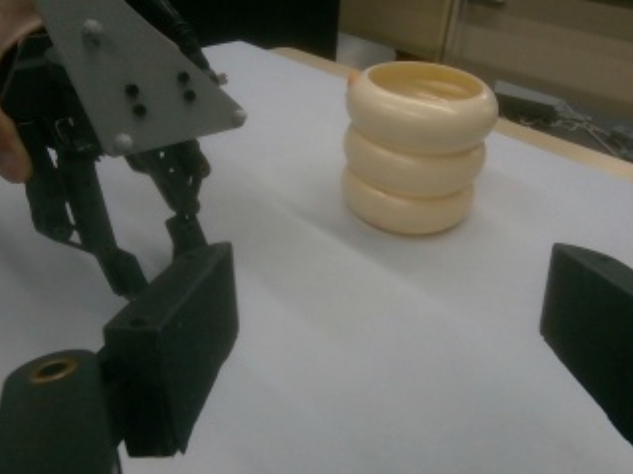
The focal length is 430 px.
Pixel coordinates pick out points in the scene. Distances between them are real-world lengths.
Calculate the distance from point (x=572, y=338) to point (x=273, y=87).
Approx. 49.2cm
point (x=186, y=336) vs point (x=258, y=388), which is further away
Point (x=258, y=388)
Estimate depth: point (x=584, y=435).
Approx. 19.2cm
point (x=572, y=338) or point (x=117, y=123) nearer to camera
Point (x=572, y=338)
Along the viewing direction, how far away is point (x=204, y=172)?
Approx. 25.0cm
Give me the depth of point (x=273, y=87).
Approx. 52.3cm
